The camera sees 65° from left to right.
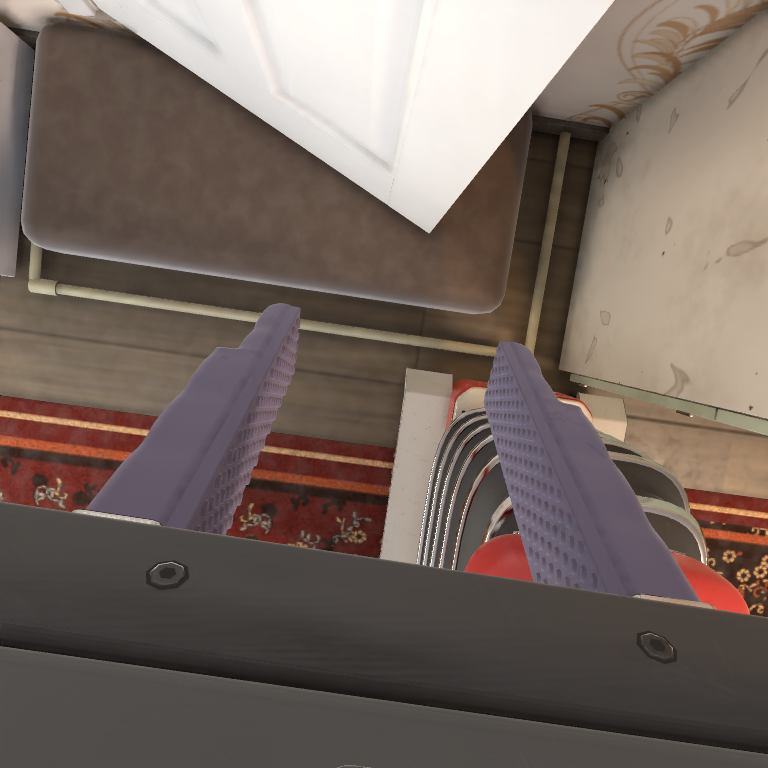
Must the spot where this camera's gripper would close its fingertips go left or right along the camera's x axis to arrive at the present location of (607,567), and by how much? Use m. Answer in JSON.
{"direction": "right", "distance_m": 0.034}

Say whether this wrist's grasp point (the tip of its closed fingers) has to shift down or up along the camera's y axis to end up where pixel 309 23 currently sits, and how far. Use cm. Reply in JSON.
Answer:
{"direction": "up", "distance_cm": 37.6}

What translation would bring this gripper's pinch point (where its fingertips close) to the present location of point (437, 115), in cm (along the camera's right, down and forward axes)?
(5.4, -28.1, 44.8)

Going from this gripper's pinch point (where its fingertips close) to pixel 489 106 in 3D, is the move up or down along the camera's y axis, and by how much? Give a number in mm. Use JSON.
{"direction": "up", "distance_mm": 248}

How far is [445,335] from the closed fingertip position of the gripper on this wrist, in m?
1.273

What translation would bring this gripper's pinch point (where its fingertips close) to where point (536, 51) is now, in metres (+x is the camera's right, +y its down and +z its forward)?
(0.106, -0.230, 0.229)

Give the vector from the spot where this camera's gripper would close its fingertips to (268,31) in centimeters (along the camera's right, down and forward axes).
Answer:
(-14.9, -43.5, 55.6)

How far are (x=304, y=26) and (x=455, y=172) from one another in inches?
9.87

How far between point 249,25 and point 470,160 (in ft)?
1.089

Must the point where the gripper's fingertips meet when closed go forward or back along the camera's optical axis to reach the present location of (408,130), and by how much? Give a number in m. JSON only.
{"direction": "forward", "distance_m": 0.547}

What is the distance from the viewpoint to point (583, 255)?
4.678 ft

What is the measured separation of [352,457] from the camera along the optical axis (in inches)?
58.43

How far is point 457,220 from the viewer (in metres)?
1.270

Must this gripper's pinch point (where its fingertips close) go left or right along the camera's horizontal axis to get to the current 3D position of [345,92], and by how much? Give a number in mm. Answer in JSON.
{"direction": "left", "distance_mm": 53}

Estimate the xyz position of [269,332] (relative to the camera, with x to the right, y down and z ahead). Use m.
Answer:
(-0.033, -0.015, 0.174)

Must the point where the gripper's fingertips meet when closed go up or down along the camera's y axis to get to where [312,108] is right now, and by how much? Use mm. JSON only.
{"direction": "up", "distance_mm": 418}

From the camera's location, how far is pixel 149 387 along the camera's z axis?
4.763 ft

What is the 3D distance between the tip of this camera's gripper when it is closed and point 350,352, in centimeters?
126.0

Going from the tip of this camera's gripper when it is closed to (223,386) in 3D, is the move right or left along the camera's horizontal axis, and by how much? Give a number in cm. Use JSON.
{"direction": "left", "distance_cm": 4.0}

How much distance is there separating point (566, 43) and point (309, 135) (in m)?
0.771
